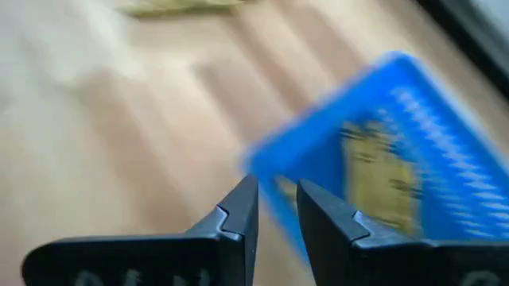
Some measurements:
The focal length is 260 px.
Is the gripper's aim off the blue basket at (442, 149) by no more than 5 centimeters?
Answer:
no
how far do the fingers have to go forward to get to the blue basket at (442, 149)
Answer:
approximately 0.062 meters
